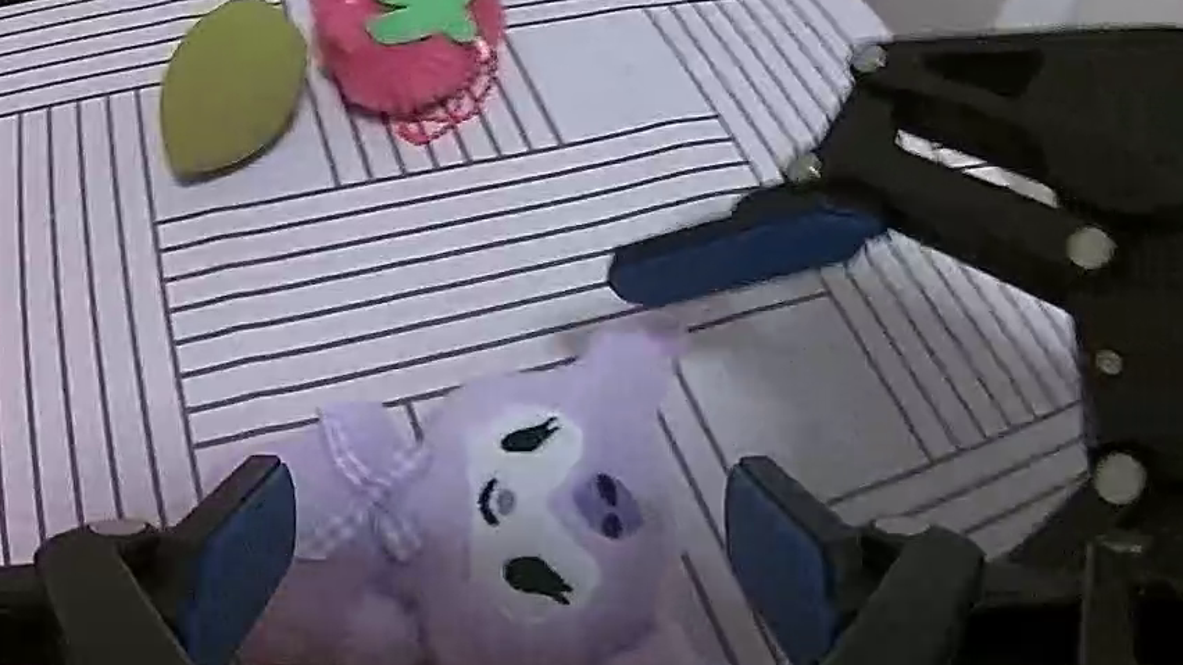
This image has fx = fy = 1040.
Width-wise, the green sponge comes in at 4.1cm.
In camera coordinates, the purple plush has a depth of 18.9cm.
